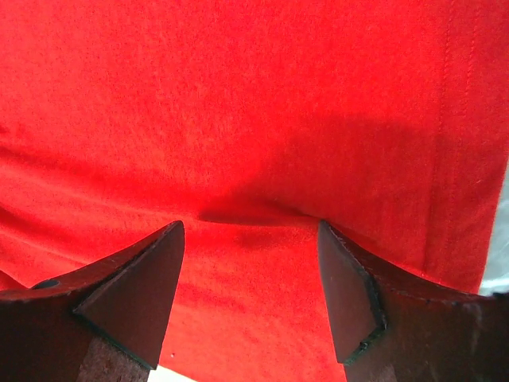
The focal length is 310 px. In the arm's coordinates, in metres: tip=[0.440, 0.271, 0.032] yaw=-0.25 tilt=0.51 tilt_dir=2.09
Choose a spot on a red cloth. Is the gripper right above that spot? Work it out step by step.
Red cloth: at (250, 121)
Where the gripper would land: (259, 214)
Gap right in the picture: about -0.004 m
Gap up in the picture: about 0.048 m
Picture right, in the arm's axes = (cos(yaw), sin(yaw)) = (cos(-0.25), sin(-0.25)) = (0.969, -0.247)
Picture up, in the arm's axes = (-sin(yaw), cos(yaw)) = (0.247, 0.969)
Move = gap right * picture right + gap up * picture up = -0.004 * (0.969, -0.247) + 0.048 * (0.247, 0.969) = (0.008, 0.048) m
Target = tip + move = (0.440, 0.271) + (0.008, 0.048) = (0.448, 0.319) m
Length of the move = sqrt(0.008^2 + 0.048^2) = 0.049 m
Lined up (within 0.02 m)? 0.049 >= 0.02, so no
